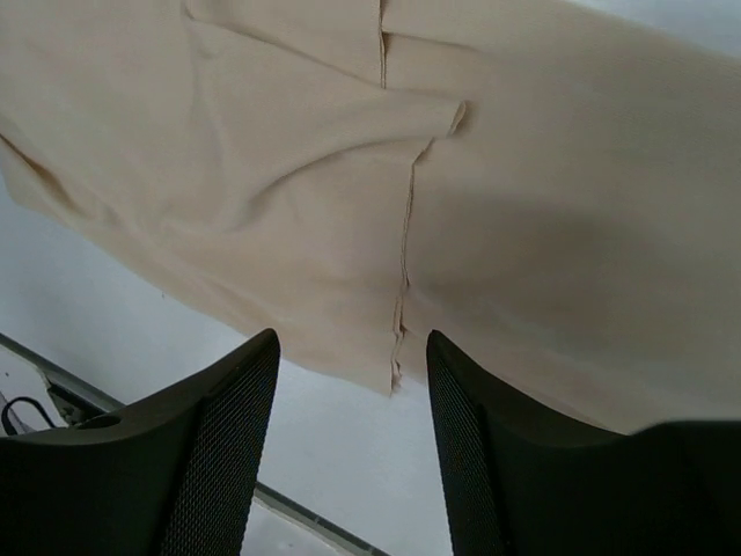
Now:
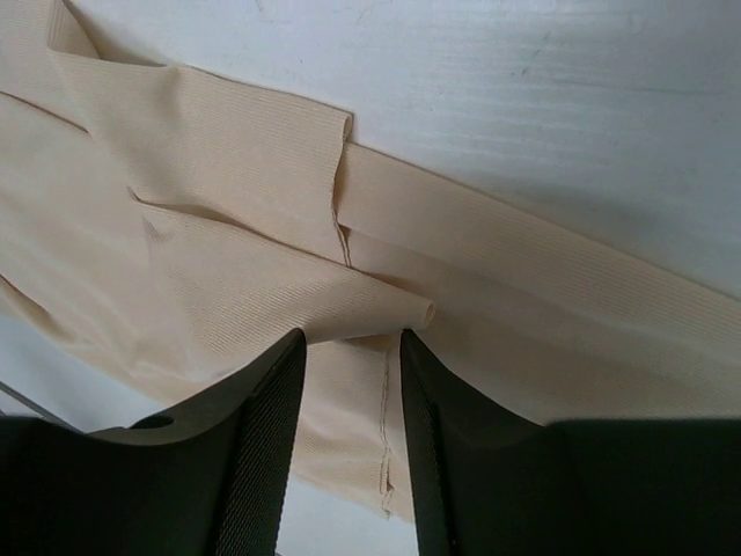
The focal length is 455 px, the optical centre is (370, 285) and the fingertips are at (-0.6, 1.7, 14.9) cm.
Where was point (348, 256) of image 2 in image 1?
[384, 74]
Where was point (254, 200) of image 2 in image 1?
[301, 18]
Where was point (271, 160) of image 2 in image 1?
out of view
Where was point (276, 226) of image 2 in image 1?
[318, 43]
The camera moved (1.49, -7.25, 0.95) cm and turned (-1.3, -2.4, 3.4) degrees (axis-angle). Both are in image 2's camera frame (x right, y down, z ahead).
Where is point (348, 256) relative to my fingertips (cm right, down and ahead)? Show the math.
Same point in image 1: (384, 74)
Lens distortion: small
Without the rotation = (384, 74) rotated by (1.3, 2.4, -3.4) degrees = (390, 60)
Parallax in y = 60 - 256 = -196 px
Pixels from centre = 60 - 285 = -225 px
Depth = (focal length * move down - pixels from centre * move ahead) / parallax = (455 * (-7.25) - (-225) * 0.95) / (-196) = (-3298.75 - (-213.75)) / (-196) = -3085 / (-196) = 15.7 cm
Right of the camera = (x - centre x) * depth / focal length = (348 - 370) * 15.7 / 455 = -0.8 cm
Down from the camera = (y - centre y) * depth / focal length = (256 - 285) * 15.7 / 455 = -1.0 cm
From the fingertips = (right, down, depth) - fingertips = (-0.8, -1.0, 15.7) - (-0.6, 1.7, 14.9) = (-0.2, -2.7, 0.8) cm
Between the fingers? no
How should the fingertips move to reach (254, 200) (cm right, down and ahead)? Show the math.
Same point in image 1: (301, 18)
Lens distortion: small
Without the rotation = (301, 18) rotated by (1.3, 2.4, -3.4) degrees = (303, 10)
Parallax in y = 10 - 200 = -190 px
Pixels from centre = 10 - 285 = -275 px
Depth = (focal length * move down - pixels from centre * move ahead) / parallax = (455 * (-7.25) - (-275) * 0.95) / (-190) = (-3298.75 - (-261.25)) / (-190) = -3037.5 / (-190) = 16.0 cm
Right of the camera = (x - centre x) * depth / focal length = (254 - 370) * 16.0 / 455 = -4.1 cm
Down from the camera = (y - centre y) * depth / focal length = (200 - 285) * 16.0 / 455 = -3.0 cm
From the fingertips = (right, down, depth) - fingertips = (-4.1, -3.0, 16.0) - (-0.6, 1.7, 14.9) = (-3.5, -4.7, 1.1) cm
Between the fingers? no
